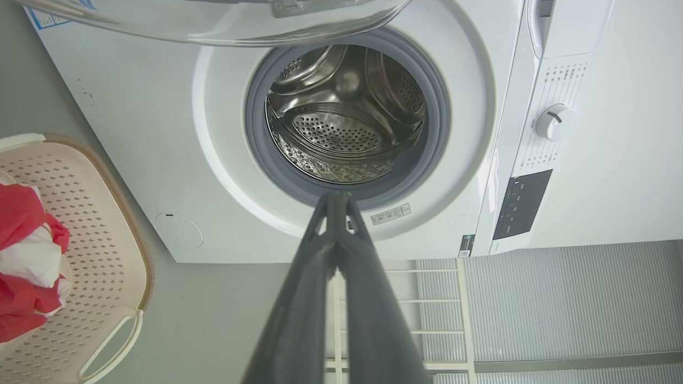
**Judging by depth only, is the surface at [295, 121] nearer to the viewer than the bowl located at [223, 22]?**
no

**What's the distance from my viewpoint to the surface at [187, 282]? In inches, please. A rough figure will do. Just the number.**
30

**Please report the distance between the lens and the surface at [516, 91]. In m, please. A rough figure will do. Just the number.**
0.39

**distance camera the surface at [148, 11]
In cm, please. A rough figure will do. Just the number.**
35

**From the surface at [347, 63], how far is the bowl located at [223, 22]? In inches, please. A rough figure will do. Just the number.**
17

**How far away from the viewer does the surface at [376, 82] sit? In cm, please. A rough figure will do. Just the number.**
75

